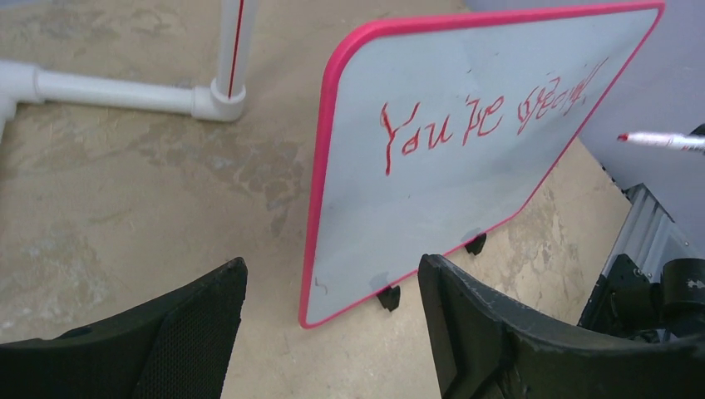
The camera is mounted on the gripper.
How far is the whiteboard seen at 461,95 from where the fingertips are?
13.6 cm
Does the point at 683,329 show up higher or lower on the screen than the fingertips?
lower
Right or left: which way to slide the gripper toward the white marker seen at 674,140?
right
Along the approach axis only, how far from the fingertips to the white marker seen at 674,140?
10.5 cm
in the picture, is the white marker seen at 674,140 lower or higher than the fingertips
higher
